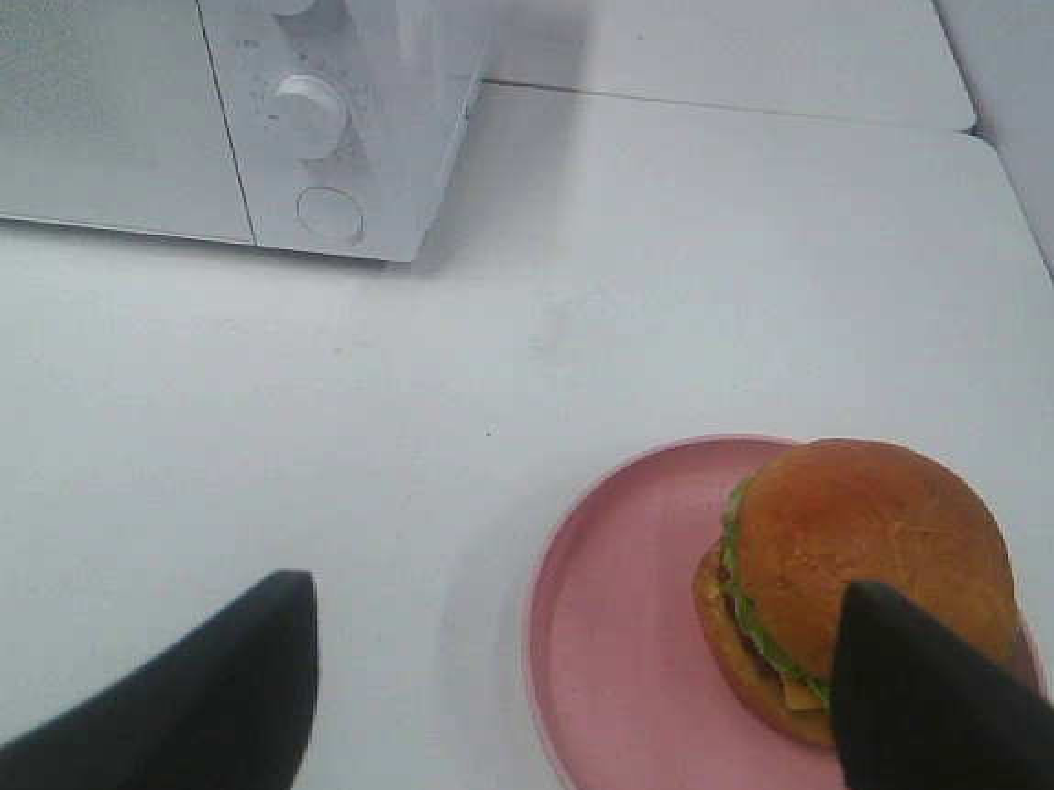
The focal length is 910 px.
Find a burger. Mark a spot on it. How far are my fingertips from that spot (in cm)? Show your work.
Where the fingertips would meet: pixel (588, 639), depth ≈ 12.0 cm
Burger: pixel (860, 548), depth ≈ 31.2 cm
Ahead = object depth - fingertip depth = 31.2 - 12.0 = 19.2 cm
Right of the fingertips ≈ 9.3 cm
Down from the fingertips ≈ 1.9 cm
Distance = √(ahead² + right² + down²) = √(19.2² + 9.3² + 1.9²) = 21.4 cm
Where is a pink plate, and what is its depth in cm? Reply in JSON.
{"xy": [624, 677], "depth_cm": 37.0}
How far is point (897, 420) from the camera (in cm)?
48.6
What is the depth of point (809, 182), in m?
0.63
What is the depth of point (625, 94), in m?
0.70
